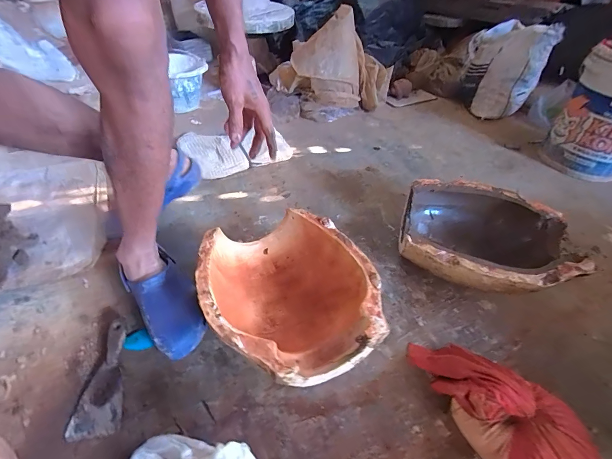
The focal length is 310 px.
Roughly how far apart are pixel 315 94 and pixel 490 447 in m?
1.183

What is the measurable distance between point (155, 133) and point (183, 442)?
419mm

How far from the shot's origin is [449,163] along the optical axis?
1030 millimetres

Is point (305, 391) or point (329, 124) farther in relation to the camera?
point (329, 124)

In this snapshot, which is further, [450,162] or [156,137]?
[450,162]

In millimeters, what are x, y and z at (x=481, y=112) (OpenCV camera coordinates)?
(784, -522, 1360)

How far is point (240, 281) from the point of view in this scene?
2.033 ft

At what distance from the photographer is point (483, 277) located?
56.1 cm

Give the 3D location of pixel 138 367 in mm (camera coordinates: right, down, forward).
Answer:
(-292, 240, 532)

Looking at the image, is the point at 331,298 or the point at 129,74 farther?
the point at 331,298

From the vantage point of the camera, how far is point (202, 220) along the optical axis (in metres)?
0.810

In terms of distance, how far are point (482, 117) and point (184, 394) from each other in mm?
1518

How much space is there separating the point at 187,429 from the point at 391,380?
34.4cm

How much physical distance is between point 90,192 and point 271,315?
2.043ft

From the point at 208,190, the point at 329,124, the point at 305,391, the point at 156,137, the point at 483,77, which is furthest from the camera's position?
the point at 483,77

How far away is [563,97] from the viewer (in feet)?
4.217

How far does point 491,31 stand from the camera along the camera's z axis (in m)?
1.395

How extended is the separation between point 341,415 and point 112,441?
0.348 m

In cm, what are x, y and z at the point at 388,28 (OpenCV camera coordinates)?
(43.3, -105.1, 160.1)

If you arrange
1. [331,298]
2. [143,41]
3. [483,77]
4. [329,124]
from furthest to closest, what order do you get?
1. [483,77]
2. [329,124]
3. [331,298]
4. [143,41]

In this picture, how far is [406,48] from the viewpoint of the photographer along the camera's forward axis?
154.9cm

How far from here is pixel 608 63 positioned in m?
0.831

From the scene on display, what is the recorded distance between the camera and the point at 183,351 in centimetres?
54.0
